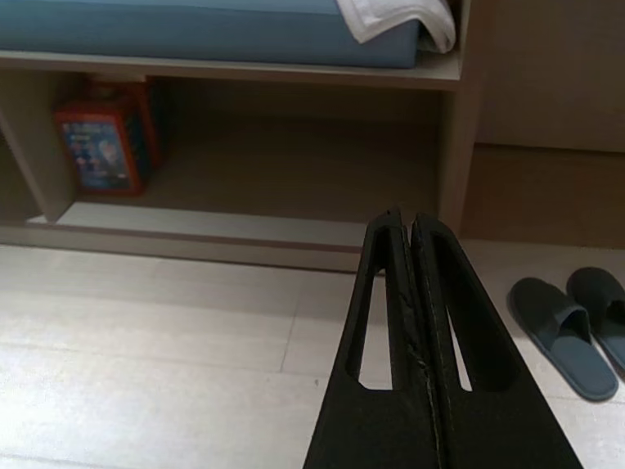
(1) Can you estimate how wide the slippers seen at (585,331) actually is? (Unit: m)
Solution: about 0.102 m
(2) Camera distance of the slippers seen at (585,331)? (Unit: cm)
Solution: about 94.0 cm
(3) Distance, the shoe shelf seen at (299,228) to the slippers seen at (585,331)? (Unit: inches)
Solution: about 22.6 in
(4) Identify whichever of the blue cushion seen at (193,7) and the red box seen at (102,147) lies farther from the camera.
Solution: the red box
